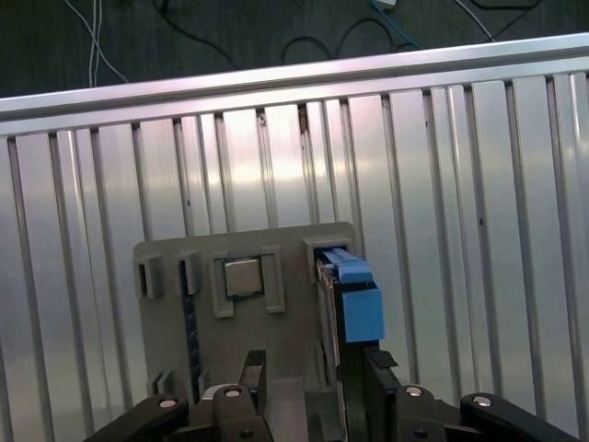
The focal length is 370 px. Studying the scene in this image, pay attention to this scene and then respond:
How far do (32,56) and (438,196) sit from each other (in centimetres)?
140.4

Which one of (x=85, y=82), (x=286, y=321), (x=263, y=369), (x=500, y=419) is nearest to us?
(x=500, y=419)

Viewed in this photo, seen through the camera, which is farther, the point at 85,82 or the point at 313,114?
the point at 85,82

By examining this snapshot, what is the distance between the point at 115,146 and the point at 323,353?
27.1 centimetres

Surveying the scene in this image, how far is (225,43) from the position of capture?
117.6cm

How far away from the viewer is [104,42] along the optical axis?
1.180m

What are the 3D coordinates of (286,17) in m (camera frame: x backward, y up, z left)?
(-1.175, 0.675, 0.018)

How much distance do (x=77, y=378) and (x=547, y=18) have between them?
1590mm

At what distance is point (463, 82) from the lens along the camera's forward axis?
34.7 cm

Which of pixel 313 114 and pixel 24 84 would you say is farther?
pixel 24 84

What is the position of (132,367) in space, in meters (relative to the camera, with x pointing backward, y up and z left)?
(-0.351, -0.138, 0.155)

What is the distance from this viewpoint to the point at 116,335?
0.351m

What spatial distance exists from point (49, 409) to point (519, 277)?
1.562ft

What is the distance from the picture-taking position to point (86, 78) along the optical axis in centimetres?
118.4

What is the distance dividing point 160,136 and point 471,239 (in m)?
0.316

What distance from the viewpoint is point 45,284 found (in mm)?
349

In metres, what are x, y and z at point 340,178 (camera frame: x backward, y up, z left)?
(-0.349, 0.045, -0.045)

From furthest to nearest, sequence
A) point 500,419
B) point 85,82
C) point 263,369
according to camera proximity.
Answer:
point 85,82 → point 263,369 → point 500,419

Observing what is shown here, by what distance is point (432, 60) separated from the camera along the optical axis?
1.134 ft

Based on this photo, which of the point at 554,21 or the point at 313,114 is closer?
the point at 313,114

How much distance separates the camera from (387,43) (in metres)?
1.183

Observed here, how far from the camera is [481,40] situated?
47.02 inches

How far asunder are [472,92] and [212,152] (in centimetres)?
25.7
